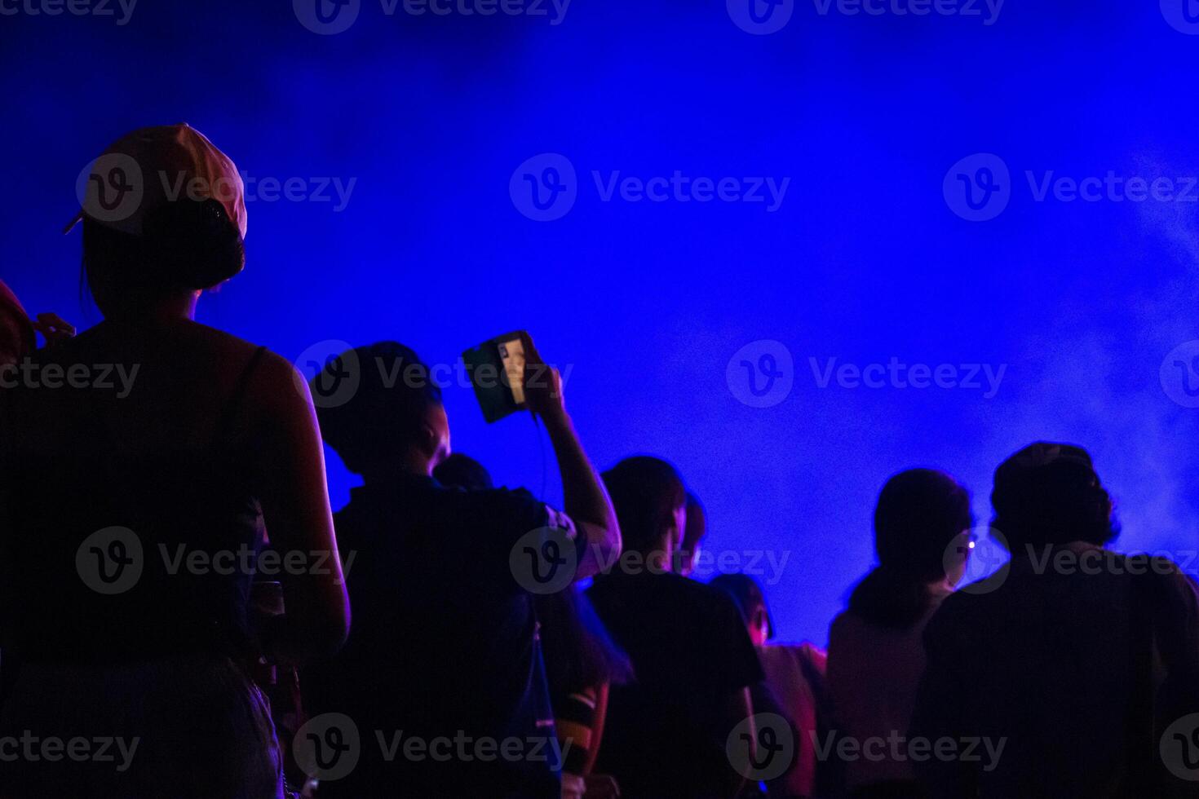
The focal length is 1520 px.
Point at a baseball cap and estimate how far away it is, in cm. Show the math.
Pixel: (158, 178)
Edge pixels: (77, 187), (235, 168)
Apparent size = √((235 - 77)² + (187 - 168)²) = 159 px
Physical size ≈ 20.0 cm
Depth = focal length · physical size / apparent size = 1520 · 20.0 / 159 = 191.2 cm
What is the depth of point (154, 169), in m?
1.895
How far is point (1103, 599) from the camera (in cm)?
261.9
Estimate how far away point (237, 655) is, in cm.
176.1
